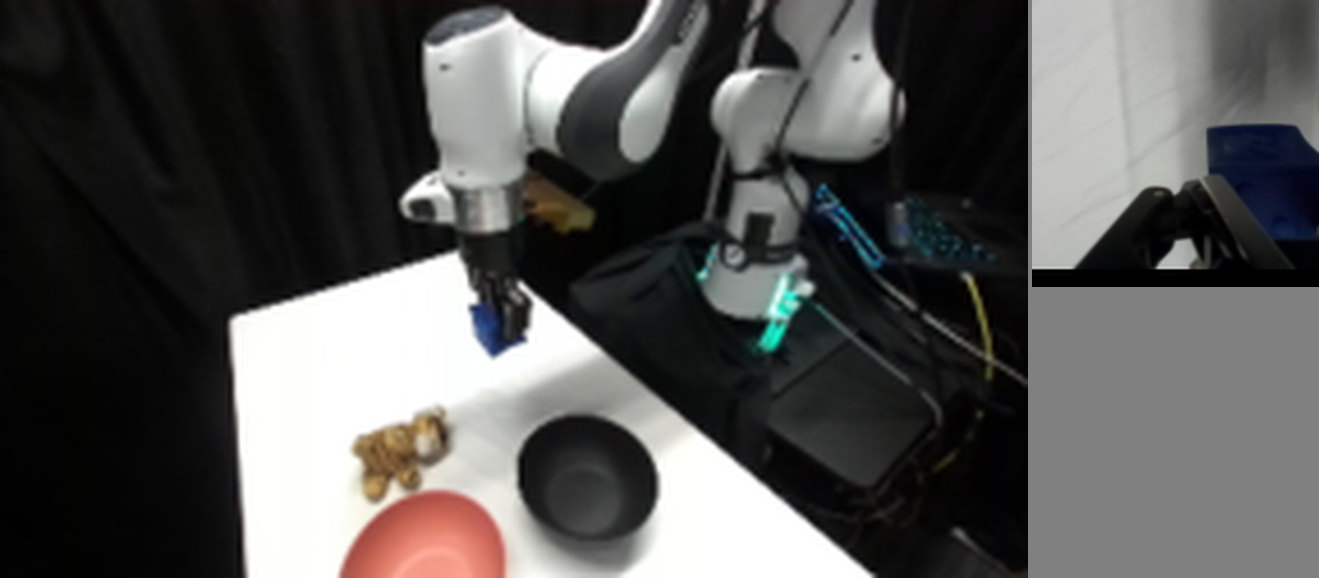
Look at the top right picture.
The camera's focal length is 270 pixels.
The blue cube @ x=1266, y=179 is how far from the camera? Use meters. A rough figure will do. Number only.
0.12

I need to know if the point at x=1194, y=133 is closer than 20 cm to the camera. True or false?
False.

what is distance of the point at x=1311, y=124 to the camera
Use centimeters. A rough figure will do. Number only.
30

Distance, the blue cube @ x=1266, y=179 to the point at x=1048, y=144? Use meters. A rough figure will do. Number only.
0.32

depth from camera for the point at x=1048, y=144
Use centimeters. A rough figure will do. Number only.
36

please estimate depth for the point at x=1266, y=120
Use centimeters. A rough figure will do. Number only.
31

